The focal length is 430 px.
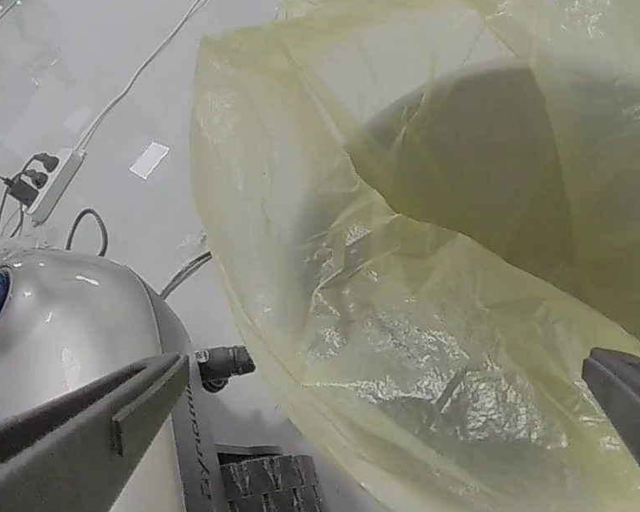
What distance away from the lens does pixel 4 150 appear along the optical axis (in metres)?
1.108

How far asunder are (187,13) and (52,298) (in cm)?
100.6

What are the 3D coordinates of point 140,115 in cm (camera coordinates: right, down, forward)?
(-38.0, -27.2, 83.8)

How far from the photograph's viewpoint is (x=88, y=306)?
26.8 cm

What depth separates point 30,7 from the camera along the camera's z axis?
7.258ft

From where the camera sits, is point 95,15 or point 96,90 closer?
point 96,90

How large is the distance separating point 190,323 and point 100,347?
0.296 m

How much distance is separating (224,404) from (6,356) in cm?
26.0

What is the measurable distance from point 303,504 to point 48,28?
218.5 cm

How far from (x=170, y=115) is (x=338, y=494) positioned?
2.270 feet

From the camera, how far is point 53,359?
0.242 meters

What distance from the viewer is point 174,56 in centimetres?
91.1

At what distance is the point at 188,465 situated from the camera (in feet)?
0.770

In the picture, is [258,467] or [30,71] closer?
[258,467]

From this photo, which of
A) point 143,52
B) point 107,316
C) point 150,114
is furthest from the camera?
point 143,52

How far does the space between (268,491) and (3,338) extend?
0.201 meters

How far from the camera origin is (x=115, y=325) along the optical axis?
262 millimetres

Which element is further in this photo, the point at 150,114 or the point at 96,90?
the point at 96,90

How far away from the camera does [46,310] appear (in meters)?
0.262

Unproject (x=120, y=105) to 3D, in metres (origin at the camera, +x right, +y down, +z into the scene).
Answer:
(-0.461, -0.315, 0.900)

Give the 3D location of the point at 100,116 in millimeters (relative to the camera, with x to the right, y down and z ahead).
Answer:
(-517, -296, 919)

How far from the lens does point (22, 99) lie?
1275mm

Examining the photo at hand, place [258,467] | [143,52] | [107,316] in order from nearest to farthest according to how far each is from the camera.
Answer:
[107,316] < [258,467] < [143,52]
